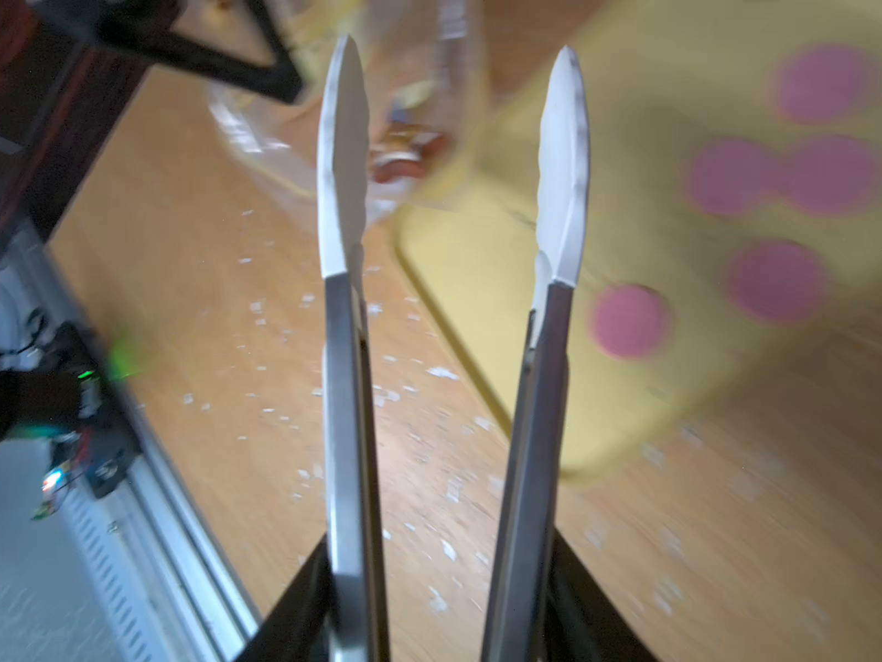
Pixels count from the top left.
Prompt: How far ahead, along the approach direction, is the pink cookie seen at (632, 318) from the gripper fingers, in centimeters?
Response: Along where the gripper points, the separation between its tips and the pink cookie seen at (632, 318) is 14.1 cm.

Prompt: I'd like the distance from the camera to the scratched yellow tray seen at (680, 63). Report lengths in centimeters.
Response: Relative to the camera, the scratched yellow tray sits at a depth of 23.8 cm.

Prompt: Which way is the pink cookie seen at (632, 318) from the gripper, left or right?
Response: Aligning the TCP with the pink cookie seen at (632, 318) requires a shift to the right.

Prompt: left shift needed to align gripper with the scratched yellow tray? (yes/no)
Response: no

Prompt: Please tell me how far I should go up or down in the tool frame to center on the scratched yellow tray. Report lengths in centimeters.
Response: In the gripper frame, the vertical correction needed to align with the scratched yellow tray is 12.4 cm up.

